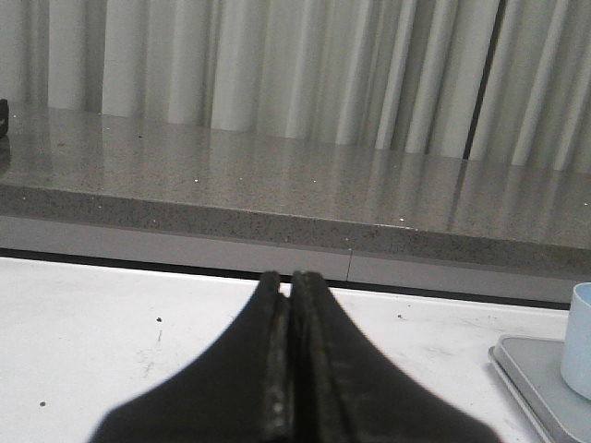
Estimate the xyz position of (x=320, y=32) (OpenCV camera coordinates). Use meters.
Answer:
(0.062, -0.419, 1.133)

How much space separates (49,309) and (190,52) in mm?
812

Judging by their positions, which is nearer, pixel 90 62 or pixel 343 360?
pixel 343 360

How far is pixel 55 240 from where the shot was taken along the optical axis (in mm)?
584

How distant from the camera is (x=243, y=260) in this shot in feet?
1.968

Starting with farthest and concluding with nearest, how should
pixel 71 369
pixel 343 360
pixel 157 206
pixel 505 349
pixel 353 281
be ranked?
pixel 353 281 → pixel 157 206 → pixel 505 349 → pixel 71 369 → pixel 343 360

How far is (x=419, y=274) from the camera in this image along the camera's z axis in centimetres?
61.4

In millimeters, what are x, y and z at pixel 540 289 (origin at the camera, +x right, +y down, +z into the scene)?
(336, 121, 628)

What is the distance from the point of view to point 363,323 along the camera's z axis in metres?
0.529

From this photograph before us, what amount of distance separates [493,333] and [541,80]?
841 millimetres

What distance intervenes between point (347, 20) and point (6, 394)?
3.389ft

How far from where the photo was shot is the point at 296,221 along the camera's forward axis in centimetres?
57.7

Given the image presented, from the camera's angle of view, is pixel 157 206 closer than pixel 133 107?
Yes

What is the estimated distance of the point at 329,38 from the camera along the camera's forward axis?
1159 mm

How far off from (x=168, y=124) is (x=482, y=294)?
841 millimetres

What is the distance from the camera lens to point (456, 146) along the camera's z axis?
121.0 cm

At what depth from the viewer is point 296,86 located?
1.136 meters

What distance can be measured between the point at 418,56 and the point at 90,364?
1.029 meters

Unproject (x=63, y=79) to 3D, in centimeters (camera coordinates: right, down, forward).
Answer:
(-57.1, -29.7, 112.0)

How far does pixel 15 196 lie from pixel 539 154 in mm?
1211

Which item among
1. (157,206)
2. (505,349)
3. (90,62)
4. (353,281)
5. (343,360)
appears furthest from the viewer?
(90,62)

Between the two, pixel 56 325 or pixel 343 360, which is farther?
pixel 56 325

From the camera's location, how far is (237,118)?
117.3 centimetres
